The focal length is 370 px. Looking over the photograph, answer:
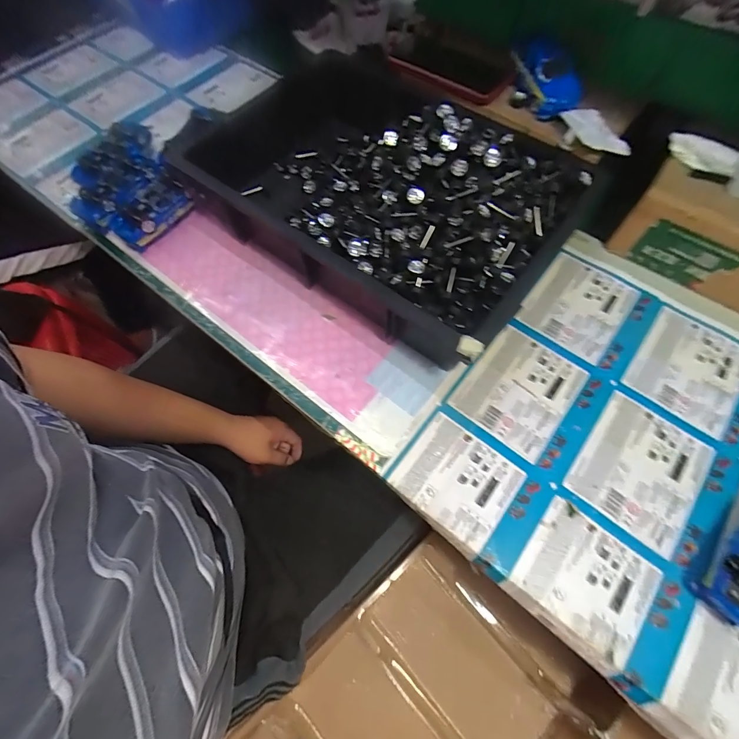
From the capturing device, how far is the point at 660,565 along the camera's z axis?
35.3cm

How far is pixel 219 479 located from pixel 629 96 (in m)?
0.76

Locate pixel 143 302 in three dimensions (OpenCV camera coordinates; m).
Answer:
(-0.698, -0.206, 1.148)

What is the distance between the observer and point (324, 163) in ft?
1.84

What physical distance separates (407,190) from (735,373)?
0.45 metres

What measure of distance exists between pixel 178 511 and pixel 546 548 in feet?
1.14

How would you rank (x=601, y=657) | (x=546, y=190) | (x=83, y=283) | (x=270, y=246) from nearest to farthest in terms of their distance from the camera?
(x=601, y=657) → (x=546, y=190) → (x=270, y=246) → (x=83, y=283)

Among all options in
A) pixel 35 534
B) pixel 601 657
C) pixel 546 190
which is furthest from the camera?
pixel 546 190

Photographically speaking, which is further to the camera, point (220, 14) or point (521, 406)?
point (220, 14)

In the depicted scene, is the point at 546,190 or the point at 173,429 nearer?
the point at 546,190

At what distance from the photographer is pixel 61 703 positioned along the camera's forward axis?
6.31 inches

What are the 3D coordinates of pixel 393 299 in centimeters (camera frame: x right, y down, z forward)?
(2.3, -6.9, 36.5)

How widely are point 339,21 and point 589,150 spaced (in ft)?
2.50

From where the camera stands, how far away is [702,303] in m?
0.49

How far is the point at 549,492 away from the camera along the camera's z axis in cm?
37.8

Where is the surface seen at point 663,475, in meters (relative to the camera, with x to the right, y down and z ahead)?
(0.308, 0.111, 0.390)

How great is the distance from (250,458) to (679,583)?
0.50 meters

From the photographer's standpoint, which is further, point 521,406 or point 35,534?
point 521,406

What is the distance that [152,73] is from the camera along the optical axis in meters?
0.77

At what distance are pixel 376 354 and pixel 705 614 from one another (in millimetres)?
398

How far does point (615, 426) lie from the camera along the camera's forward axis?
1.349 ft

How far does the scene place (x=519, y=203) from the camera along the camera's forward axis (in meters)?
0.43

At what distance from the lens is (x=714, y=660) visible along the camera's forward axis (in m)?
0.32
